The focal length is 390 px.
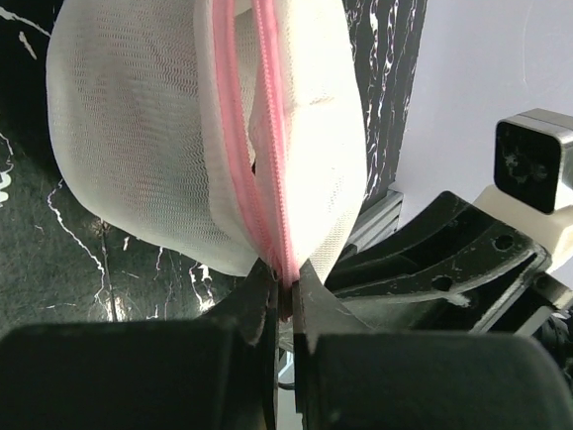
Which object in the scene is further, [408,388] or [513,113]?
[513,113]

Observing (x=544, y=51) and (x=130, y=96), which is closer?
(x=130, y=96)

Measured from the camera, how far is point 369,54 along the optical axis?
432mm

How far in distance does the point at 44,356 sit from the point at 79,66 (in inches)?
5.52

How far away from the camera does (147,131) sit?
141mm

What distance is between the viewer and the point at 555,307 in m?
0.159

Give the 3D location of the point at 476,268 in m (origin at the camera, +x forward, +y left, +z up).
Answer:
(0.165, -0.082, -0.023)

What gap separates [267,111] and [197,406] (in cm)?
9.1

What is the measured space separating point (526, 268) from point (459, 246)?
3.3 centimetres

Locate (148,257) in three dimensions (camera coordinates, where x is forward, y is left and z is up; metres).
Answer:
(0.252, 0.089, -0.027)

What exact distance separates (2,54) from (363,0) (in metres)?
0.336

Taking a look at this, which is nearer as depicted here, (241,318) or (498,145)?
(241,318)

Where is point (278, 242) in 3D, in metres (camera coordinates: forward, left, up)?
(0.118, 0.002, -0.008)

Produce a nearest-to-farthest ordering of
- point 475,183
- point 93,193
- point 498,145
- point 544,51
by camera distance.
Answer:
point 93,193 → point 498,145 → point 544,51 → point 475,183

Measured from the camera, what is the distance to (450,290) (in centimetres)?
16.3

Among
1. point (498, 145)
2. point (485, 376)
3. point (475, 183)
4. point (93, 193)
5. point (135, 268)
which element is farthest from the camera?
point (475, 183)

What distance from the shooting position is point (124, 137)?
14.6cm

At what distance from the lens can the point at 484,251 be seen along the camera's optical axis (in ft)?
0.555

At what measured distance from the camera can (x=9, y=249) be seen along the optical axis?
0.590ft

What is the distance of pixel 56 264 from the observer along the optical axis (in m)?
0.201

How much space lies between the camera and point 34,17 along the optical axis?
0.161 meters

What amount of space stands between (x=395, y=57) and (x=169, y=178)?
17.51 inches

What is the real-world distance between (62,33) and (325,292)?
0.440 ft
